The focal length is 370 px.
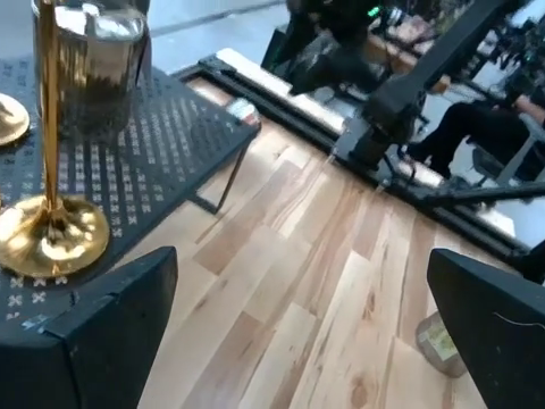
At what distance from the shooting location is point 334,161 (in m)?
0.725

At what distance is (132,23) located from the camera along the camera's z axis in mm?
288

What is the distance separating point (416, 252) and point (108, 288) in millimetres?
610

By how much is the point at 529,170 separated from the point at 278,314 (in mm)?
1824

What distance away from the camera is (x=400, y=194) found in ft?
2.389

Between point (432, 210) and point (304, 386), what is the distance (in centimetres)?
48.3

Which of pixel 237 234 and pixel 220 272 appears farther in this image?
pixel 237 234

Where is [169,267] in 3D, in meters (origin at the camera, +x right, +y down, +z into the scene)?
(-0.028, 0.017, 0.100)

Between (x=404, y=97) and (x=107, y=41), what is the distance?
0.465 metres

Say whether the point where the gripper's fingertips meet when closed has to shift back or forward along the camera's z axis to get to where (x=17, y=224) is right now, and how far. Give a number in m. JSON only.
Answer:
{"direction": "forward", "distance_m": 0.109}

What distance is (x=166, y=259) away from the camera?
0.321ft

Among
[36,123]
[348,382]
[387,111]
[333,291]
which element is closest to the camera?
[36,123]

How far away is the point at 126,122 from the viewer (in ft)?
1.085

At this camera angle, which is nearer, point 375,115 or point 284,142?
point 375,115

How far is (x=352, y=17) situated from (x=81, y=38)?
0.297m

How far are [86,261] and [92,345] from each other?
0.179 m

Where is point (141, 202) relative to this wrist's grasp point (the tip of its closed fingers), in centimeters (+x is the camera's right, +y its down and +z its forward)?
(-11.0, -2.1, 17.1)

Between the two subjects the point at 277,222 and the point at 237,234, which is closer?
the point at 237,234

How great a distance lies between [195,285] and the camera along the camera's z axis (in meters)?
0.409

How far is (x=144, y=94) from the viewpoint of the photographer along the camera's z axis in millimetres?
380

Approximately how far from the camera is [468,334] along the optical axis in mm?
88

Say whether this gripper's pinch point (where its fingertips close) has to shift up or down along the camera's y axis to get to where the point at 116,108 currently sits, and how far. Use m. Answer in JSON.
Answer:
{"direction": "up", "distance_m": 0.100}

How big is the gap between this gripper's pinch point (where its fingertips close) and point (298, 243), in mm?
412

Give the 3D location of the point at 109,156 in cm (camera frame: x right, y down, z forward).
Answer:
(-13.5, -4.0, 30.3)

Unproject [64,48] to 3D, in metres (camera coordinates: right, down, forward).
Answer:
(-0.149, -0.111, 0.261)

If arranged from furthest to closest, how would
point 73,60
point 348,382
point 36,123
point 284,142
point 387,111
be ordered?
1. point 284,142
2. point 387,111
3. point 348,382
4. point 36,123
5. point 73,60

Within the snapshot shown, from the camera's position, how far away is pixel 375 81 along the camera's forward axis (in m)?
0.427
